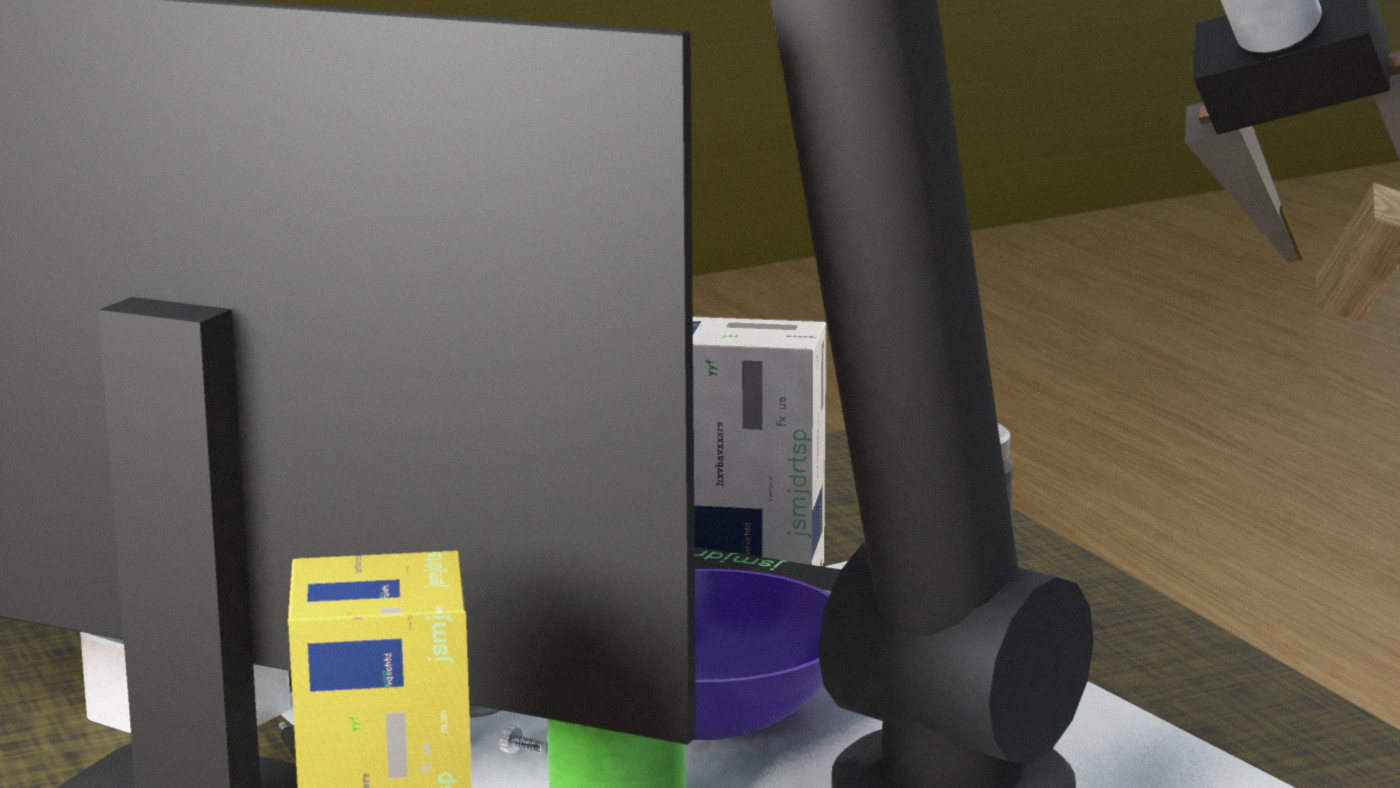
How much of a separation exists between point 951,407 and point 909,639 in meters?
0.13

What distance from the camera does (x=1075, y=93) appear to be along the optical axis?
19.905 feet

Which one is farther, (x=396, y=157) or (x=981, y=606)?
(x=981, y=606)

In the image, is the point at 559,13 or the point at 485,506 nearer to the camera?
the point at 485,506

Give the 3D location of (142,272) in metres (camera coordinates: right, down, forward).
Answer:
(-0.256, -0.056, 1.210)

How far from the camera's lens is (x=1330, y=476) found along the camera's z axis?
434.5cm

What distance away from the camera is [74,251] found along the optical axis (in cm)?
122.3

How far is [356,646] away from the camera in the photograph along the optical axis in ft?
3.44

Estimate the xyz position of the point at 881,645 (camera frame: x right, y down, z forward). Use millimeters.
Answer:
(86, 119, 1251)

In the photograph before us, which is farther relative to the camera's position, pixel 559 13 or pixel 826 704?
pixel 559 13

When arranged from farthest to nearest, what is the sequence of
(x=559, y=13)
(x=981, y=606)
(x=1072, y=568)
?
(x=559, y=13)
(x=1072, y=568)
(x=981, y=606)

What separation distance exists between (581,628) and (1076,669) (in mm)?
261

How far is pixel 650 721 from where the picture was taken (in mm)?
1160

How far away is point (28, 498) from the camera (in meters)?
1.28

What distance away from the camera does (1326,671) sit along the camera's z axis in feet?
11.71

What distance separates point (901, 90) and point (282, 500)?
345 millimetres

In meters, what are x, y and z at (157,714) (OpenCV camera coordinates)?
(-0.256, 0.151, 1.244)

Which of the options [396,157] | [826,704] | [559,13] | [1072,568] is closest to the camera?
[396,157]

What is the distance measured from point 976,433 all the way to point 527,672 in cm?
22.9

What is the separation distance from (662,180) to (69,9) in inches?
11.79

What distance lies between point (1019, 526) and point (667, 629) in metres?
0.63

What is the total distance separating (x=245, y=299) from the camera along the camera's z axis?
3.904ft

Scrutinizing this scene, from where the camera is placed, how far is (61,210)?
4.002 ft
